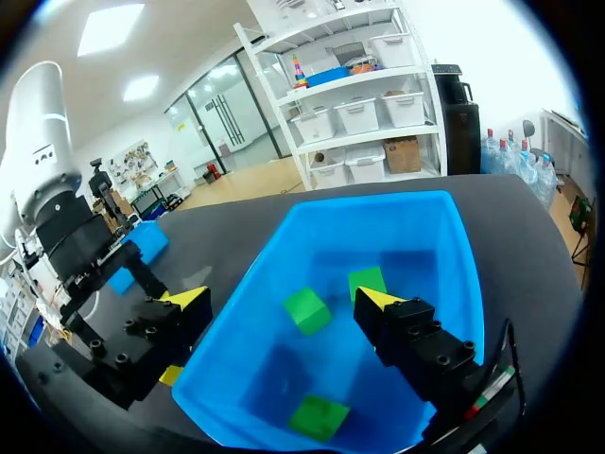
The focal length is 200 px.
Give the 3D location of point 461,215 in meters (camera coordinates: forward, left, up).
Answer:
(0.198, -0.235, 0.007)

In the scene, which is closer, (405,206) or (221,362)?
(221,362)

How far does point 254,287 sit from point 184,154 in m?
5.034

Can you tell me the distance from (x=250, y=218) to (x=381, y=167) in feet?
3.885

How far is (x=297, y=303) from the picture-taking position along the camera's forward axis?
171 millimetres

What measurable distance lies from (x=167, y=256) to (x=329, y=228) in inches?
15.89

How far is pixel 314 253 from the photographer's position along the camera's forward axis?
0.244m

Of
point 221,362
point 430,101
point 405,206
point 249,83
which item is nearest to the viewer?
point 221,362

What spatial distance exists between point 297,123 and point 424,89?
42.88 inches

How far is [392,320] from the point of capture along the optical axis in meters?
0.068

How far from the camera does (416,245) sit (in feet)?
0.608

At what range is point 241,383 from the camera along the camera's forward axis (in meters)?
0.128

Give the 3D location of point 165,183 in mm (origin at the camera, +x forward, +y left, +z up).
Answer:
(3785, 2759, 833)

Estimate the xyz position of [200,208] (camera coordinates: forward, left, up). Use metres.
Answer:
(0.605, 0.289, 0.039)

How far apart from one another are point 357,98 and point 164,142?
13.954 feet

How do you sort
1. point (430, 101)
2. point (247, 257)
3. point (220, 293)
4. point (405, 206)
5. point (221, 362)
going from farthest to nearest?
point (430, 101) > point (247, 257) > point (220, 293) > point (405, 206) > point (221, 362)

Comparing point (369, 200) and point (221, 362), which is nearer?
point (221, 362)

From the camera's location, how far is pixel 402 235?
0.185 meters

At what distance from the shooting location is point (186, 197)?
157.47 inches

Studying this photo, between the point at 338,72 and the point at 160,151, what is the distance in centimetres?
421.2

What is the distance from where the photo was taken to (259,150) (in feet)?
11.626

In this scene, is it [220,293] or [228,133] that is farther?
[228,133]

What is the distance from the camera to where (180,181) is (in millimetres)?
4100
